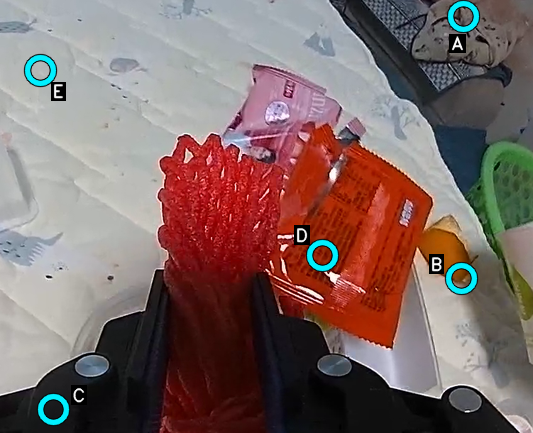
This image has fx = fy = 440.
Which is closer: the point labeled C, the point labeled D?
The point labeled C.
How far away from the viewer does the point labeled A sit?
99.3cm.
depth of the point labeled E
28.4cm.
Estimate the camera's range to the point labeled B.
29.6cm.
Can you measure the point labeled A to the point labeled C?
122.2cm.
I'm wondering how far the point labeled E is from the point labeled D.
24.5cm.
